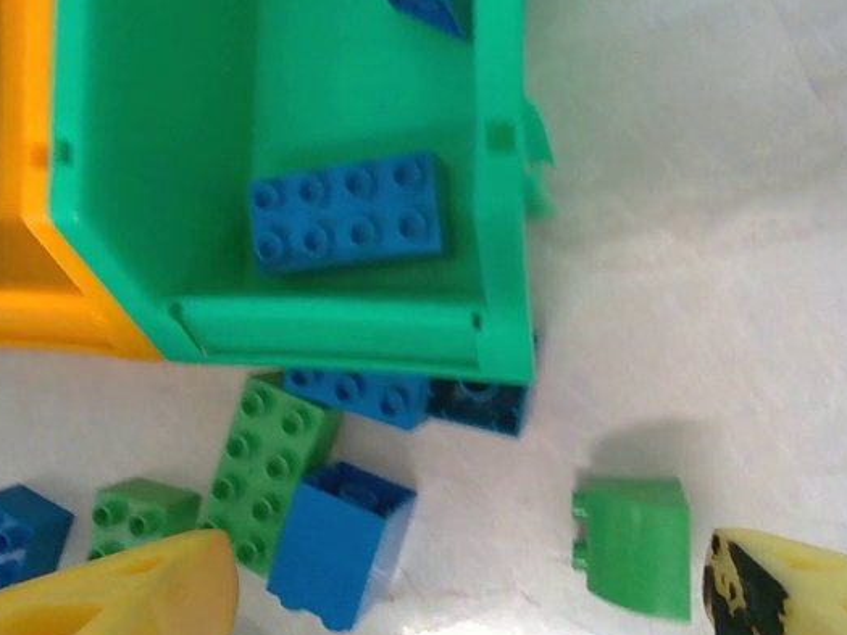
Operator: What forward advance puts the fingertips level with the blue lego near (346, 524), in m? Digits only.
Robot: 0.080
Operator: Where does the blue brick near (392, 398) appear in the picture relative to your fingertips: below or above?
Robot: above
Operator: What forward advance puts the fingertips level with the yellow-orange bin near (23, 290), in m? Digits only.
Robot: 0.125
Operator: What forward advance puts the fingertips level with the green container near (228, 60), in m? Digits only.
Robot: 0.166
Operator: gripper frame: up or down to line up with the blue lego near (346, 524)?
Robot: down
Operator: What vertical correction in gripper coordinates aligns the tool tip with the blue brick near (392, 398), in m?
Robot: down 0.039
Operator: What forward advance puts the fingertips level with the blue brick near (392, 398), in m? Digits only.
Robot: 0.104
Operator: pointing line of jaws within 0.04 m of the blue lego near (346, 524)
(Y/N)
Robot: N
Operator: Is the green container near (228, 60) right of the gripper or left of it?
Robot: left
